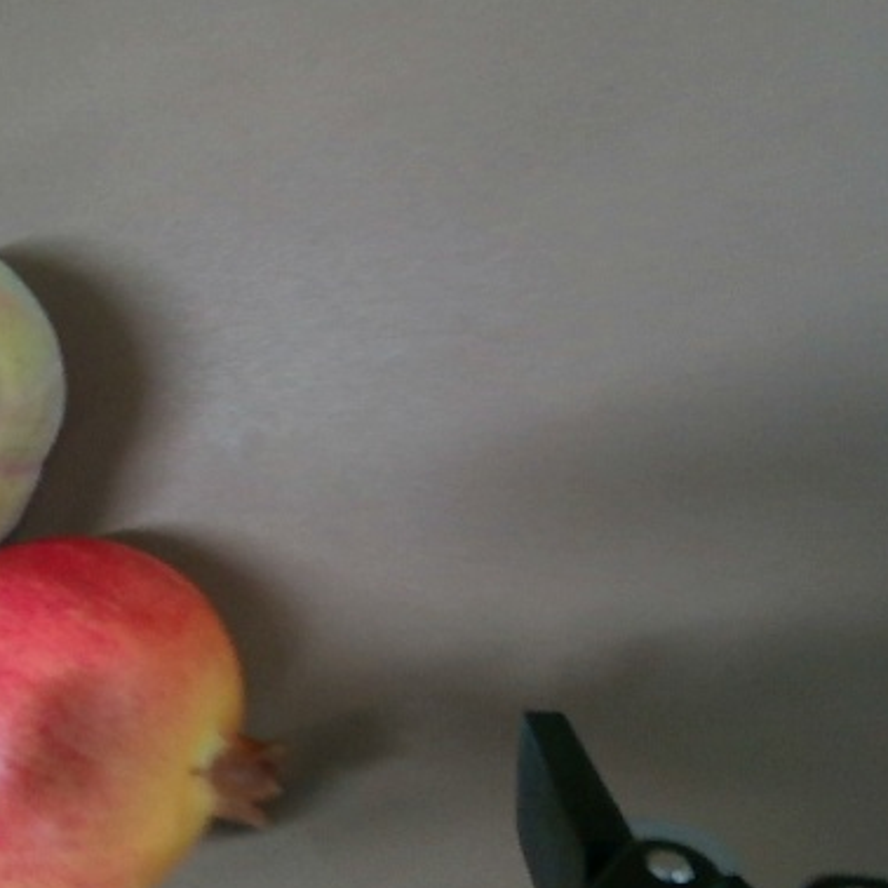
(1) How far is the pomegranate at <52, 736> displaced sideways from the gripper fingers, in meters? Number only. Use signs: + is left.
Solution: 0.04
